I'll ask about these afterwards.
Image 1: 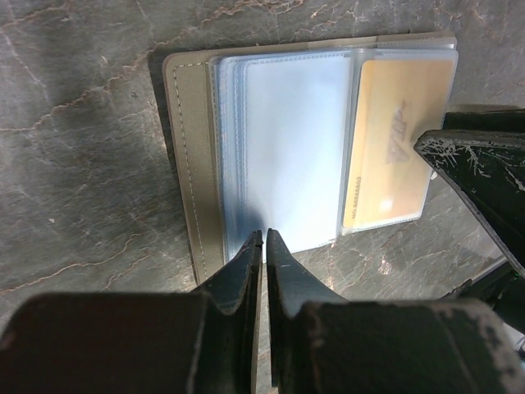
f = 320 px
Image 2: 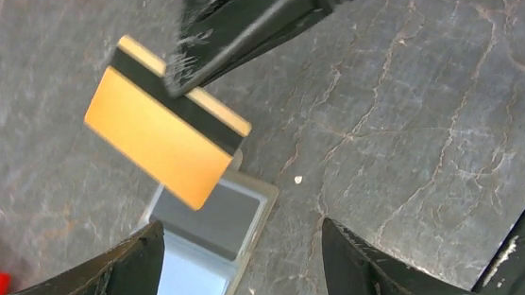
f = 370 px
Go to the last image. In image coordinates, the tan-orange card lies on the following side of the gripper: left.
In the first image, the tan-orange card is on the right.
